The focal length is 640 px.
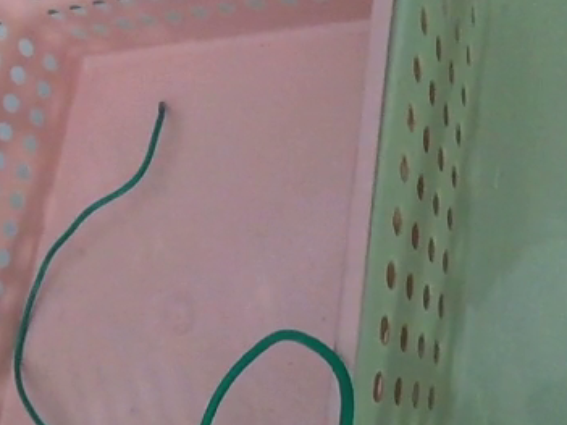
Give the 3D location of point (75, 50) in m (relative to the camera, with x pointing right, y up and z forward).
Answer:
(-0.109, 0.084, 0.333)

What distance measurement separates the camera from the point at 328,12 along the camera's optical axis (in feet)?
0.884

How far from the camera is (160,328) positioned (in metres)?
0.270

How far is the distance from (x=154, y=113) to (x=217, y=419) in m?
0.149

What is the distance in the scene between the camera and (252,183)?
27.2cm

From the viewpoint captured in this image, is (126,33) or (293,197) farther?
(126,33)

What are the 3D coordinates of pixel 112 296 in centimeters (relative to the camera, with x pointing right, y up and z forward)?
(-7.9, -3.9, 28.7)

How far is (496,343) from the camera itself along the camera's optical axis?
0.215 metres

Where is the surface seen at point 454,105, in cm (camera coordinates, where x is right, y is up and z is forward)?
(5.6, 3.5, 21.7)

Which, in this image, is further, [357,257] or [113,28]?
[113,28]

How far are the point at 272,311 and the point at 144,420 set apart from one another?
74 mm

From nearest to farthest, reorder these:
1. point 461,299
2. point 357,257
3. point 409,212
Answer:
point 357,257, point 409,212, point 461,299

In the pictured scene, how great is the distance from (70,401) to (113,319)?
0.044 metres

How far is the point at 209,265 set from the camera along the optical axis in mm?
269

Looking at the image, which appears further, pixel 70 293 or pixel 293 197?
pixel 70 293

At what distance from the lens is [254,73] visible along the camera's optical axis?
0.289 m

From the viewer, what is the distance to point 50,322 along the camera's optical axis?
299 mm

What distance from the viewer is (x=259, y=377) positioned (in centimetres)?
24.4

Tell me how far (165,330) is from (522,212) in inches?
5.86

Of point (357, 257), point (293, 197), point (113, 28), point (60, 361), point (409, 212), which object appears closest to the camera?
point (357, 257)

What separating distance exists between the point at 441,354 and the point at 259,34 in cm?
16.4

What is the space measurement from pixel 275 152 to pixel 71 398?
0.475 feet

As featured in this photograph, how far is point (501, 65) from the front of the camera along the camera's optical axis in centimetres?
24.5
